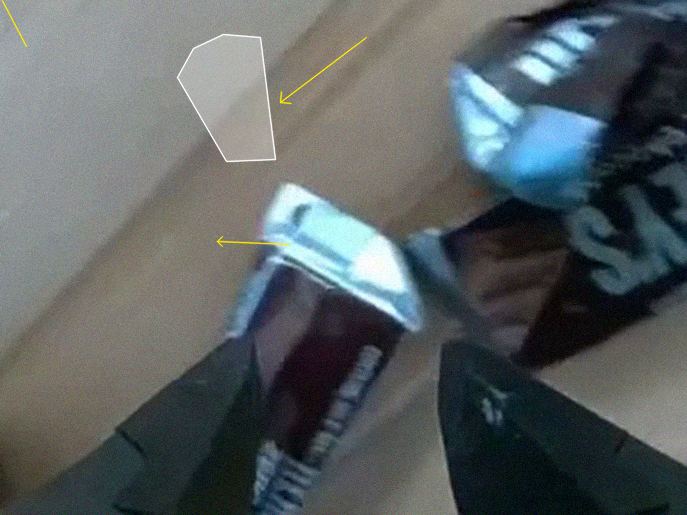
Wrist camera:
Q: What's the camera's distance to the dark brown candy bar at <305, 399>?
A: 11.4 cm
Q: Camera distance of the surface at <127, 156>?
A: 12.0 cm
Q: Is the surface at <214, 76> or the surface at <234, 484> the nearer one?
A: the surface at <234, 484>
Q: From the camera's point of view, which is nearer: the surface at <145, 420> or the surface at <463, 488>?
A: the surface at <145, 420>
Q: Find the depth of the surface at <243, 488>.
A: 8.9 cm
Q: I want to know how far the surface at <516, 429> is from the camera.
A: 8.0 cm
